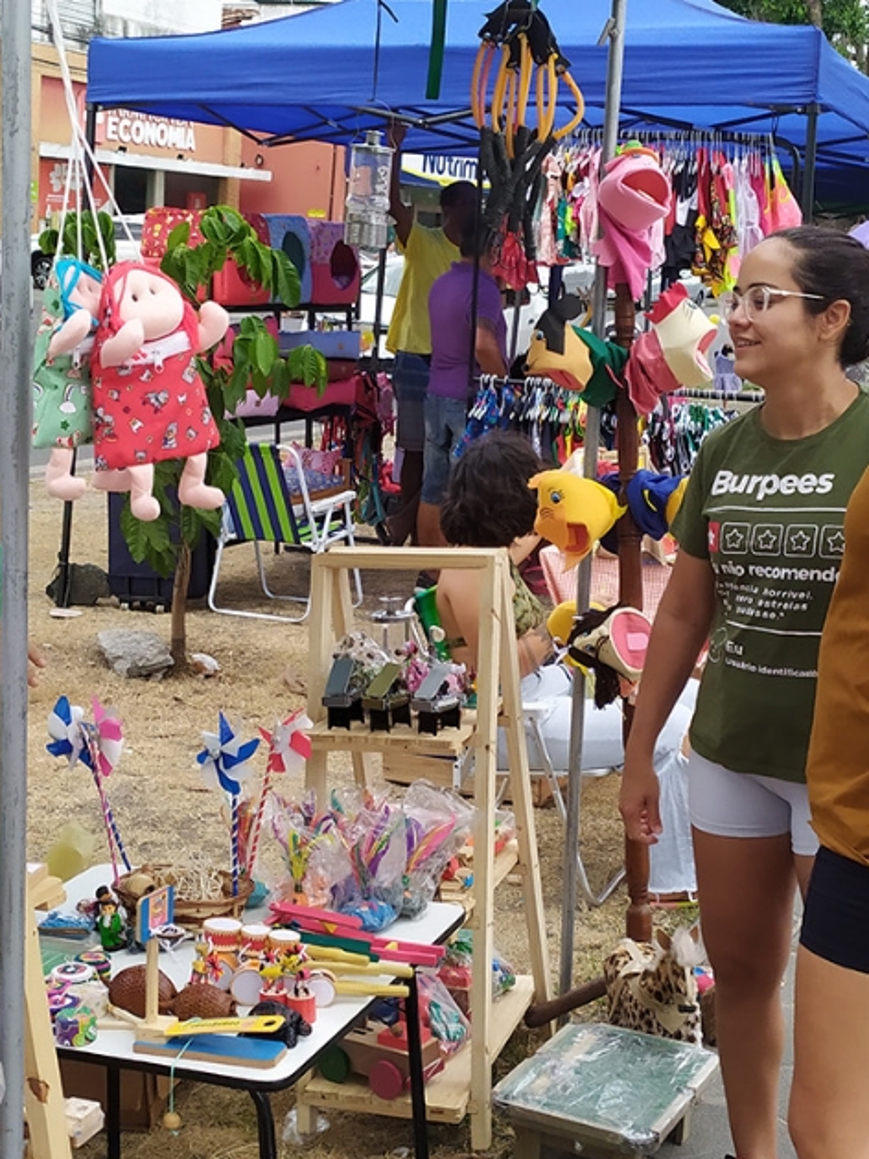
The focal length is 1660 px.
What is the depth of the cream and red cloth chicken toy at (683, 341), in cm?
341.0
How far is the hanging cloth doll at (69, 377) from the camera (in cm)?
236.9
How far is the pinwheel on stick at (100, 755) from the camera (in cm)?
257.8
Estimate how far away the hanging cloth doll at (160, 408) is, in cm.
238.3
